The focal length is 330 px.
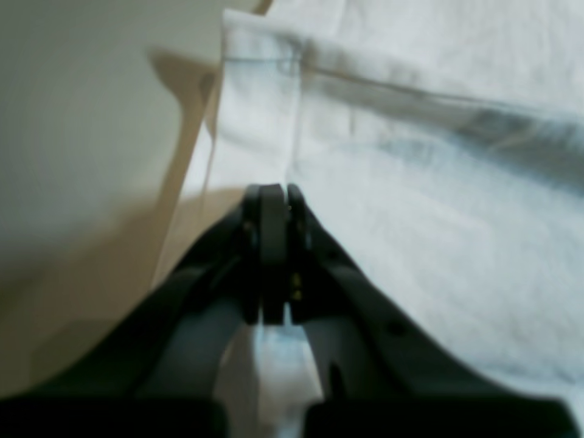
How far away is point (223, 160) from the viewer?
0.136 m

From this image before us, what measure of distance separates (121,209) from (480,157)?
0.154 m

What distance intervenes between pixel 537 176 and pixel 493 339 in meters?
0.070

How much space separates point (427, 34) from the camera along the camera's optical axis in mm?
161

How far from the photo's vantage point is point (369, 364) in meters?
0.061

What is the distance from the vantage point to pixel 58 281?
131 millimetres

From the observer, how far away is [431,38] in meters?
0.161

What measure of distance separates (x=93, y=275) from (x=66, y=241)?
0.067ft

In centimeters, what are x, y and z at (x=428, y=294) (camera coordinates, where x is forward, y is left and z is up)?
(13.7, -5.5, -3.1)

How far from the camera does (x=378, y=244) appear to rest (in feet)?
0.453

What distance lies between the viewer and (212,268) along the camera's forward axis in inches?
3.17

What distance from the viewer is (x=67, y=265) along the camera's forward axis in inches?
5.21

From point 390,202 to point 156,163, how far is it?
0.101 metres

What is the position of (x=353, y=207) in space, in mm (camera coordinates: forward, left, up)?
(140, -25, 5)

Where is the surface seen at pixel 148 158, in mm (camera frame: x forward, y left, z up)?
(139, 62, 26)

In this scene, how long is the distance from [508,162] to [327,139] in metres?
0.077

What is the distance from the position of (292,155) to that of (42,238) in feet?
0.373

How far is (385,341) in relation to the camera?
6.1 centimetres
